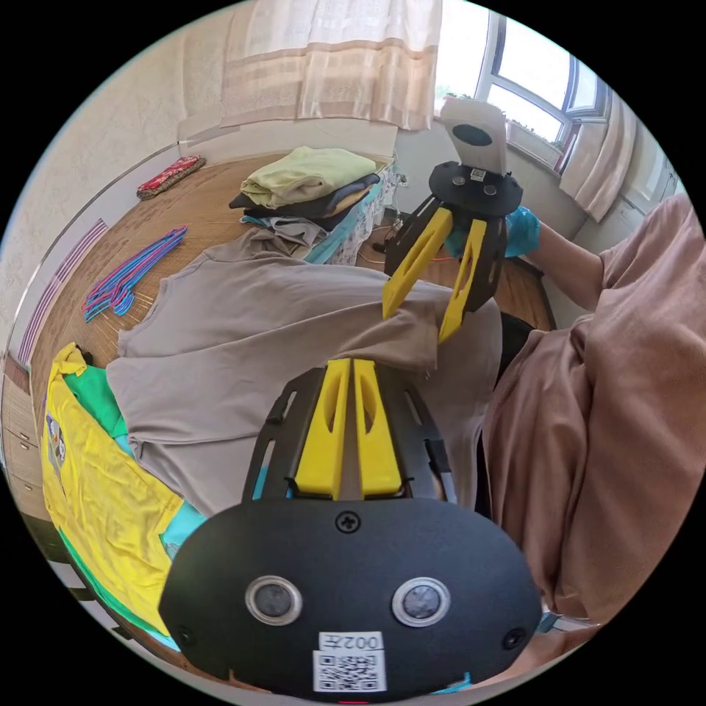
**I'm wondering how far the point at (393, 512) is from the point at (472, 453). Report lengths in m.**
About 0.169 m.

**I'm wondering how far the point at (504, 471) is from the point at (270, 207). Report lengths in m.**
About 0.662 m.

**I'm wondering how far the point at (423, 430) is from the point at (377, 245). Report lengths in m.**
About 1.460 m.

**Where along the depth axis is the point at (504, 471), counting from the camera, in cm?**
About 16.2 cm.

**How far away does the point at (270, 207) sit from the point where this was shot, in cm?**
About 41.1 cm.

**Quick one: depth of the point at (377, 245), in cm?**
About 128.9 cm.

